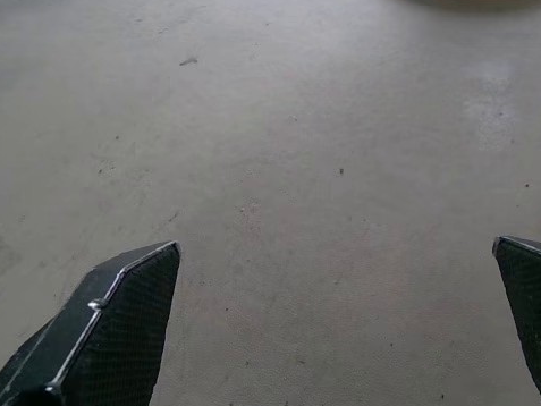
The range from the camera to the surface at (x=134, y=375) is 2.9in.
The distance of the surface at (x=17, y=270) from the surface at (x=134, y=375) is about 3.9in.
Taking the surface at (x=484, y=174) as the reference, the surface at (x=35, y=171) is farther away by 1.1in.
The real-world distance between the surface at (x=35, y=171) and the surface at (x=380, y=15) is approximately 7.1in.
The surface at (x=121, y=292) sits 3.0in from the camera.
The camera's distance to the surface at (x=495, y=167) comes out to 6.1in.
